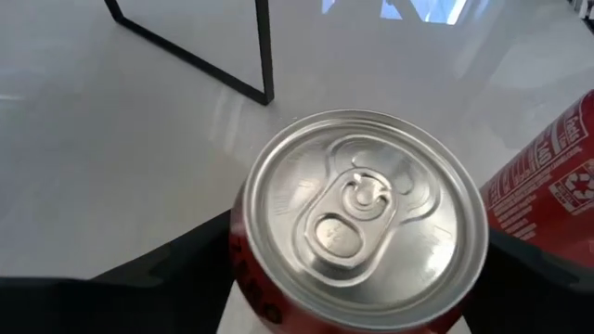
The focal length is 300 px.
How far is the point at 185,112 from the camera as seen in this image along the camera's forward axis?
0.805 ft

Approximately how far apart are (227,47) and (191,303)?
0.897 feet

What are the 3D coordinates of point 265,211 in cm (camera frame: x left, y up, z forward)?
(0.8, -1.0, 7.1)

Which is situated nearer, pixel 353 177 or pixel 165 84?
pixel 353 177

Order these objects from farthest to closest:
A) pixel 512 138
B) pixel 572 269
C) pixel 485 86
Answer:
pixel 485 86
pixel 512 138
pixel 572 269

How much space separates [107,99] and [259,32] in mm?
150

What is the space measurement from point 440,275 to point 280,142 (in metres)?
0.049

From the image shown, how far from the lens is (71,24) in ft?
0.993

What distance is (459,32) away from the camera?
32.7 cm

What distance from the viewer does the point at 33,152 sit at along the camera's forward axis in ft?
0.715

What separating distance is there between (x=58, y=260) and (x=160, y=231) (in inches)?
2.32

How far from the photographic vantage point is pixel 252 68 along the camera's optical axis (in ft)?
0.914

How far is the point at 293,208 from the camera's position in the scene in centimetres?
7.2

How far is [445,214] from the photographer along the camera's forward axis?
0.072 metres

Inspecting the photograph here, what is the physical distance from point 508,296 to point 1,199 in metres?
0.277

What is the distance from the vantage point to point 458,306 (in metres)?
0.062

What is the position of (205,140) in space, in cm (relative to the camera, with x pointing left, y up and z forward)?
(7.2, 2.3, 23.1)

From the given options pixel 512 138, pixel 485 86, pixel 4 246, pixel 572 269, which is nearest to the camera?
pixel 572 269

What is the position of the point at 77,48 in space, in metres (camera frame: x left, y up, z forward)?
(0.212, 0.116, 0.284)

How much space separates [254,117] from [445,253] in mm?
202

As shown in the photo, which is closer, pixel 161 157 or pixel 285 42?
pixel 161 157

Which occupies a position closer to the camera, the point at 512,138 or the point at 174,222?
the point at 174,222

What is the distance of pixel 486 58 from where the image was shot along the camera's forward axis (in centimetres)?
30.3
